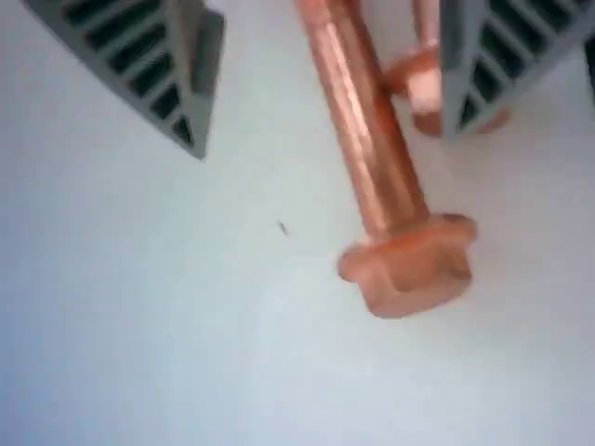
Quick one: depth of pixel (521, 268)?
A. 9.7 centimeters
B. 15.5 centimeters
B
So how far away from us is pixel (494, 299) in this picture?
A. 9.2 centimeters
B. 5.4 centimeters
C. 26.4 centimeters
D. 15.5 centimeters
D
So how far away from us is pixel (570, 169) in this picture?
A. 15.2 centimeters
B. 25.5 centimeters
A
Tell me the distance from the camera to pixel (423, 412).
A. 50.7 centimeters
B. 8.9 centimeters
C. 28.4 centimeters
D. 15.9 centimeters
D
depth from camera for pixel (525, 119)
A. 14.7 centimeters
B. 25.4 centimeters
A
Please report the distance between the lens and pixel (564, 296).
A. 16.0 centimeters
B. 10.8 centimeters
C. 7.2 centimeters
A
please estimate depth for pixel (548, 221)
A. 65.7 centimeters
B. 15.4 centimeters
C. 31.8 centimeters
D. 7.5 centimeters
B
Any idea how far pixel (494, 299) is from pixel (525, 119)?
A. 3.0 centimeters
B. 6.5 centimeters
B
